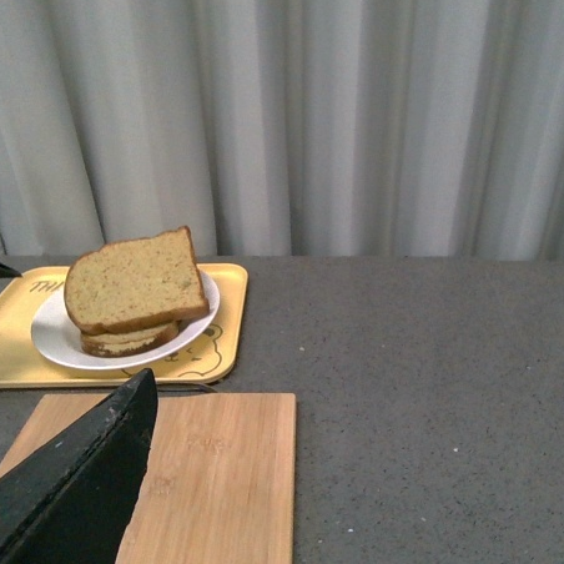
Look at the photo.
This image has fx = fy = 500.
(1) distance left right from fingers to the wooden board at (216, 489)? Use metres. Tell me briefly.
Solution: Maybe 0.080 meters to the left.
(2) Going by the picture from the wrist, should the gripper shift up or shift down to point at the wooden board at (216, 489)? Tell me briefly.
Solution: Head down to aim at the wooden board at (216, 489).
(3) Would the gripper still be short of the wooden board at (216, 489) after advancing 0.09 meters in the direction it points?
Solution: Yes.
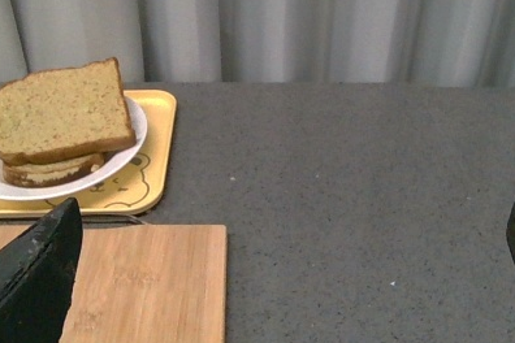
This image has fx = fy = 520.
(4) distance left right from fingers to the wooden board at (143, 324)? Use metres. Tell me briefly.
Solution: Maybe 0.080 meters to the left.
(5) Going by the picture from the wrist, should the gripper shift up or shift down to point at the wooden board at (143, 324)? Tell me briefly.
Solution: Head down to aim at the wooden board at (143, 324).
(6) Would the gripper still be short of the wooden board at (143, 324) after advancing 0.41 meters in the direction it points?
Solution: No.
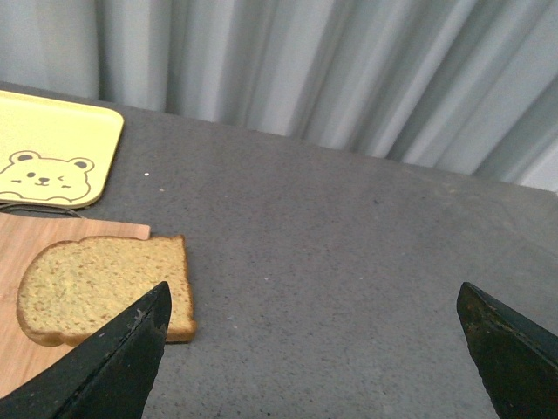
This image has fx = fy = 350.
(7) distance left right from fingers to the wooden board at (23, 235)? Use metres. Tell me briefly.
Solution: Maybe 0.272 meters to the left.
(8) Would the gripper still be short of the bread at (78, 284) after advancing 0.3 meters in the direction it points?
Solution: No.
